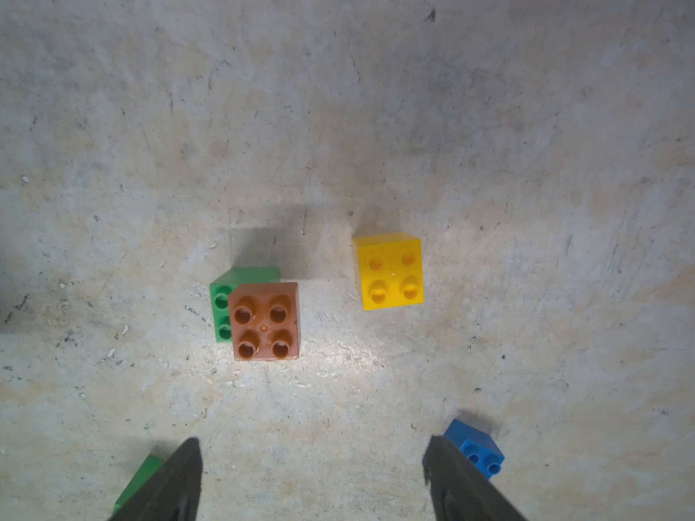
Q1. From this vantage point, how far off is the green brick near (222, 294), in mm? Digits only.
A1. 143

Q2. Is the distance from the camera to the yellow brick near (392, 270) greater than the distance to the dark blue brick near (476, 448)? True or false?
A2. False

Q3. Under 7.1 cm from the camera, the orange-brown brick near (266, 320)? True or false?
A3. False

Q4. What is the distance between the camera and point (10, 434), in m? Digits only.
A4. 0.195

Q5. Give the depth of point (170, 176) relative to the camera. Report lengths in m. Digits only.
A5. 0.171

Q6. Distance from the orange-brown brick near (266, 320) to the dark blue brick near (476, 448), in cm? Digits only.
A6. 16.9

